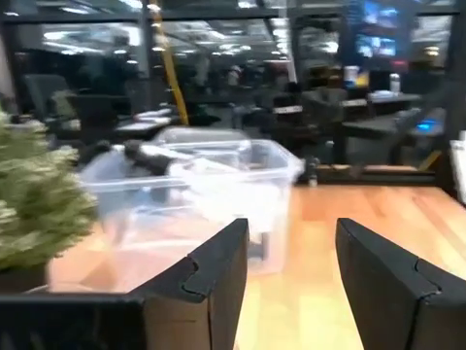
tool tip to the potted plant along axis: 162mm
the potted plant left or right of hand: left
